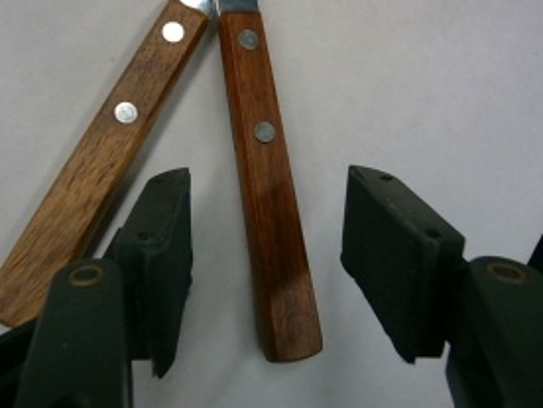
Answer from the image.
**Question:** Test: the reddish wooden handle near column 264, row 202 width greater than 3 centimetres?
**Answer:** No.

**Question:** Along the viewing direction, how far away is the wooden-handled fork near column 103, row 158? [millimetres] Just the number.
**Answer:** 114

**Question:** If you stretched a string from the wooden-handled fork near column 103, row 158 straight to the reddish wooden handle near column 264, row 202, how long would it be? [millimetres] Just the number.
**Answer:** 45

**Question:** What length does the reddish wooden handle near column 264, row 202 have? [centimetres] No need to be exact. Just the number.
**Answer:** 10

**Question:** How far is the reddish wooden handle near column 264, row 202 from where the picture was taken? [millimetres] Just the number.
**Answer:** 117

